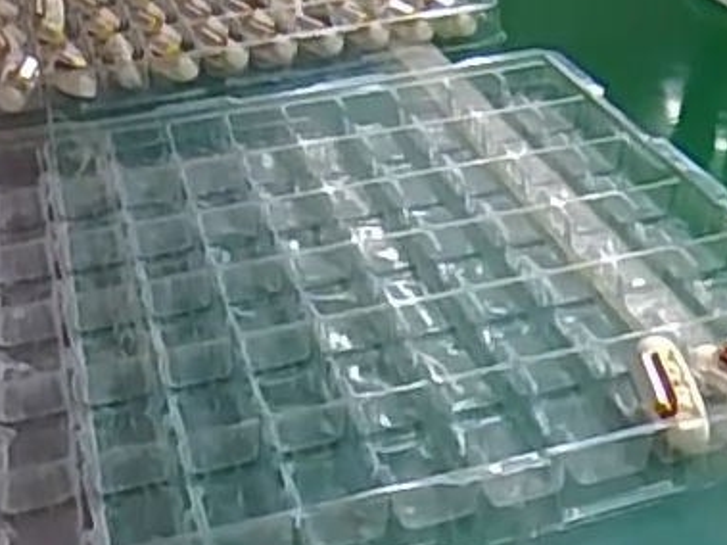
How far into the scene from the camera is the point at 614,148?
0.785 metres

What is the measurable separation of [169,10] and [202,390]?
54.8cm

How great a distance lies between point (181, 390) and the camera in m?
0.616

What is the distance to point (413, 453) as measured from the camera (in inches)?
22.56

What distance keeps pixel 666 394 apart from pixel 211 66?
57.0cm

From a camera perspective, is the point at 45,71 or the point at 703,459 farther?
the point at 45,71

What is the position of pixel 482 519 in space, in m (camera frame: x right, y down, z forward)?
(0.054, 0.112, 0.515)

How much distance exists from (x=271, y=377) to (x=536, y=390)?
14.4cm

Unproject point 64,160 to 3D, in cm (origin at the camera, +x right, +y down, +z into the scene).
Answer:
(-21.8, -8.2, 82.9)

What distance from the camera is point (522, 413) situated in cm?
57.9

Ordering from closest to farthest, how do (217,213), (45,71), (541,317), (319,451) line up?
1. (319,451)
2. (541,317)
3. (217,213)
4. (45,71)

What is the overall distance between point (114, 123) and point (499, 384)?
40.4 cm

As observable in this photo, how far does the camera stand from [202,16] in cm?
103.4

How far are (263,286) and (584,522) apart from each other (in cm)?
26.0

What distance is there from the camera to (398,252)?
705mm

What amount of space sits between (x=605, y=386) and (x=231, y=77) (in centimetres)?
50.2

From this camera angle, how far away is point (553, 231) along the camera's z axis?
719 mm

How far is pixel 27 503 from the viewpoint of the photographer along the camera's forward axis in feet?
1.776

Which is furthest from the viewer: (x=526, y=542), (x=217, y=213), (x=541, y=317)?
(x=217, y=213)

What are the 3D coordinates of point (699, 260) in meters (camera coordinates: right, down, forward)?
(0.200, -0.007, 0.666)

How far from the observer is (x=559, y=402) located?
0.591 metres

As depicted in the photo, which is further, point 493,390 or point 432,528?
point 493,390

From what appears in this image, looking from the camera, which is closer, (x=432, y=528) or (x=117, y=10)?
(x=432, y=528)
